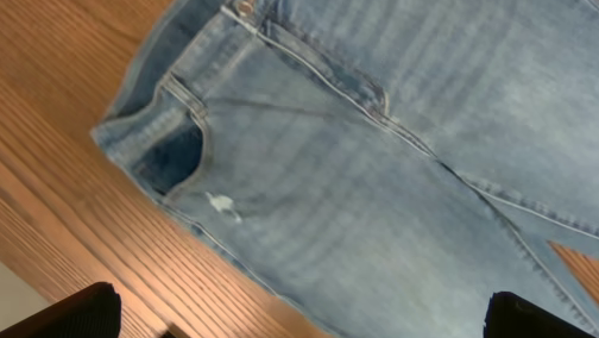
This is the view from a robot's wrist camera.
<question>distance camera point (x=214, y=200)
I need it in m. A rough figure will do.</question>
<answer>0.39 m</answer>
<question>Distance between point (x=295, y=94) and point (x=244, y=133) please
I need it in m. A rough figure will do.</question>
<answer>0.06 m</answer>
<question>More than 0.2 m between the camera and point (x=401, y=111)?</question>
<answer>yes</answer>
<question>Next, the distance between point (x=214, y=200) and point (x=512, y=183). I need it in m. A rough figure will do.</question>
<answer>0.30 m</answer>
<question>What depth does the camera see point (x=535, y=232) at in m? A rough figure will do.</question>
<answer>0.39 m</answer>
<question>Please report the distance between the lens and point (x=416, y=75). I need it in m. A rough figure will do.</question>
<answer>0.38 m</answer>
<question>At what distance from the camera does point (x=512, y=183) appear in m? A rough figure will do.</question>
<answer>0.39 m</answer>
